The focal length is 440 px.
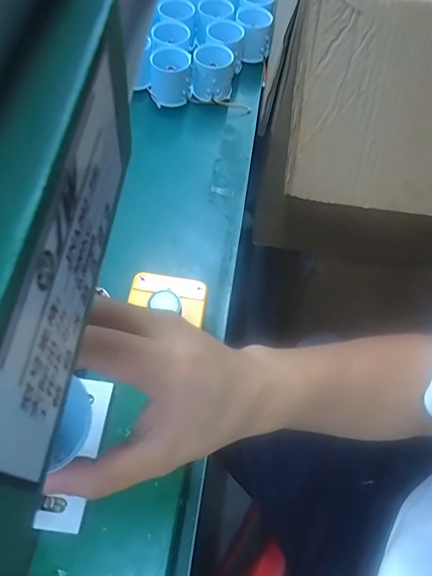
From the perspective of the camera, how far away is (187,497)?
1.182 ft

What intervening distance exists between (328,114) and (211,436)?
414 mm

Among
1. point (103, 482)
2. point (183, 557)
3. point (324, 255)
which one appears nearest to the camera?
point (103, 482)

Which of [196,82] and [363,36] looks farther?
[196,82]

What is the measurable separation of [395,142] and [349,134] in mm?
53

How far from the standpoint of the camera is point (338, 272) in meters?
0.820

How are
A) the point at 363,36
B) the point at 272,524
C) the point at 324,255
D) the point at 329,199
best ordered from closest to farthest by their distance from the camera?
the point at 363,36, the point at 329,199, the point at 272,524, the point at 324,255

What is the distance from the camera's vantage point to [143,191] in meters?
0.504

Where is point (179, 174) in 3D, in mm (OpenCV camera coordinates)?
(-44, -136, 530)

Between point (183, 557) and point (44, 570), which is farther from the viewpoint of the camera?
point (183, 557)

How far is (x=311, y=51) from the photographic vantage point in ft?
1.513

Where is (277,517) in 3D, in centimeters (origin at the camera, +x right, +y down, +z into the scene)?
(7.8, 28.9, 55.6)

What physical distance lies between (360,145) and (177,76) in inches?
9.57

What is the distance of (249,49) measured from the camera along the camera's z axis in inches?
24.22

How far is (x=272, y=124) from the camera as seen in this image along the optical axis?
591 mm

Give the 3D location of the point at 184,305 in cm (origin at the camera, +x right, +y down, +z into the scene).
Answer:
(-2.7, 1.5, 38.0)

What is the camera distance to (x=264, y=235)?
0.820 metres

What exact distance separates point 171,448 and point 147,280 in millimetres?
194

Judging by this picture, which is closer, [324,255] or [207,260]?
[207,260]

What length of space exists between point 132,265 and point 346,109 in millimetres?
292

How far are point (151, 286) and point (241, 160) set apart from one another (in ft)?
0.794

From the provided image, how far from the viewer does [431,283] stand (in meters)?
0.785

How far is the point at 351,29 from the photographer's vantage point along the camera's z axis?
0.422m
